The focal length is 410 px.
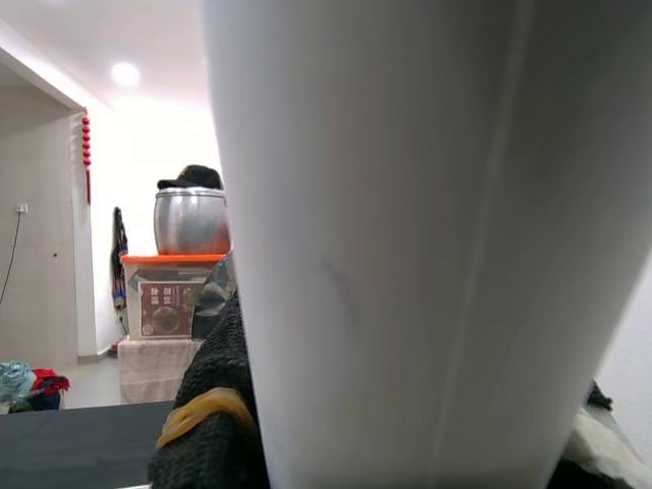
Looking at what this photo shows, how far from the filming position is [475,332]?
51 mm

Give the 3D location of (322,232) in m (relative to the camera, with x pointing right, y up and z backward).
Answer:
(0.000, 0.001, -0.050)

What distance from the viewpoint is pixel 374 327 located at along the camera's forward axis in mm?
52

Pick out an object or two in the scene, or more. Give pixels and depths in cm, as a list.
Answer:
- leg (428, 245): 4.6 cm

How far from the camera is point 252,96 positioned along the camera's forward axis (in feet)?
0.156

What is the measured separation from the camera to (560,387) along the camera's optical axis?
0.191 feet

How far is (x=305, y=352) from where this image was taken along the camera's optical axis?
0.187 feet

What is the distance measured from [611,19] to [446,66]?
15 mm

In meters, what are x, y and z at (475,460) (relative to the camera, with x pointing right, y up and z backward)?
(0.022, -0.033, -0.061)

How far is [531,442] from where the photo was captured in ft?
0.202

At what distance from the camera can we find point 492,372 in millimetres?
54

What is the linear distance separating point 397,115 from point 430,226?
0.012 m

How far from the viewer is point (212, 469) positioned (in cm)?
6.2

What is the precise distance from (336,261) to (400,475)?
0.118 ft
